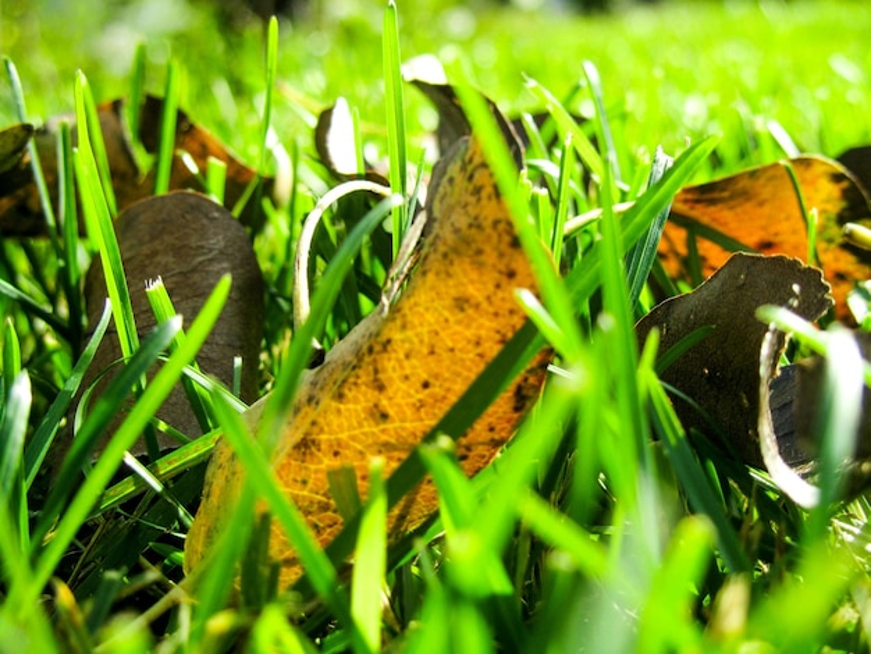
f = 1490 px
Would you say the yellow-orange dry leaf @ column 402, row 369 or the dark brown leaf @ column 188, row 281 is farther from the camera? The dark brown leaf.
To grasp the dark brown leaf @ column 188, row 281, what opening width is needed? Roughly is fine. Approximately 3 cm.
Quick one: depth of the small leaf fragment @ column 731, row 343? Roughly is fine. Approximately 20 cm.
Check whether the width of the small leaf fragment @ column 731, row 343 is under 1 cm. No.
